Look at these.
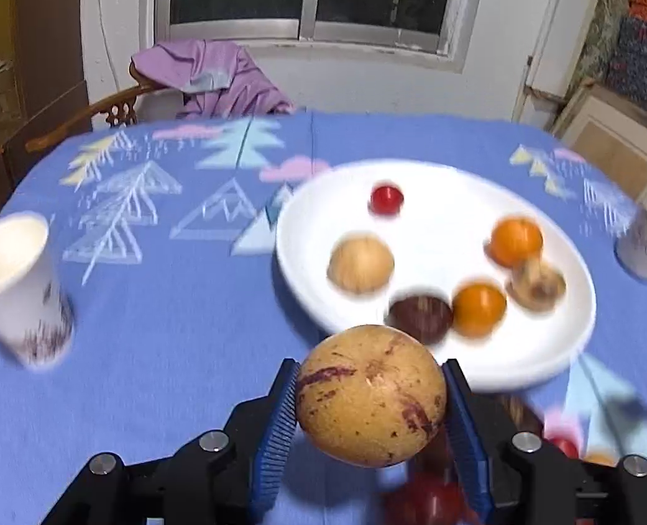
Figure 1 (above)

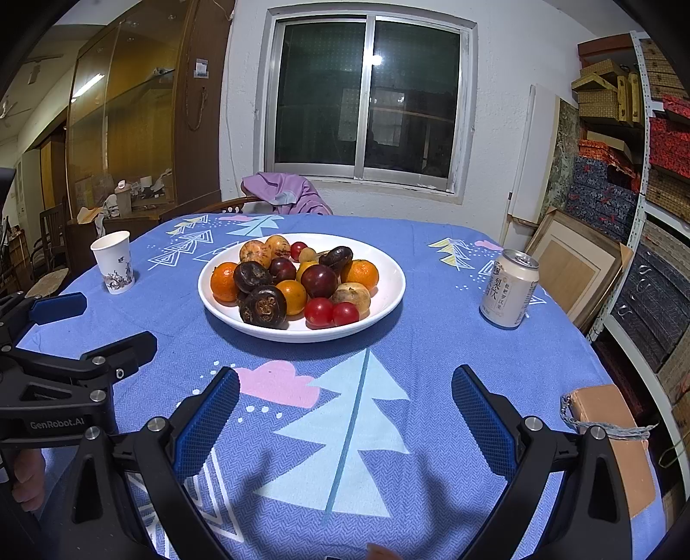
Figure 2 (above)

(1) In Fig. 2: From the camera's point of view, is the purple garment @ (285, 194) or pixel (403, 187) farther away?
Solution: pixel (403, 187)
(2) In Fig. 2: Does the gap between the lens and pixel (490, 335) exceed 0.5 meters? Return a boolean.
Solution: false
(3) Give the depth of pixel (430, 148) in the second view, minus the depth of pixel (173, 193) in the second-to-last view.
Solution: 0.923 meters
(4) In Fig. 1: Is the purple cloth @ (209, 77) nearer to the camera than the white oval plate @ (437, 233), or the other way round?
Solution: the white oval plate
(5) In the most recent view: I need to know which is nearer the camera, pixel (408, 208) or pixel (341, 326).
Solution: pixel (341, 326)
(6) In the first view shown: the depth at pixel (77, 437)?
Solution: 0.174 meters
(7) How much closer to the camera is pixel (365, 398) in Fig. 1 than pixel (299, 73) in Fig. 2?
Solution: 1.038 meters
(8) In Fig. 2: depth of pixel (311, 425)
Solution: 0.184 meters
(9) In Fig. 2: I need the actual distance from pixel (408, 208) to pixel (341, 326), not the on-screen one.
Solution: 1.271 meters
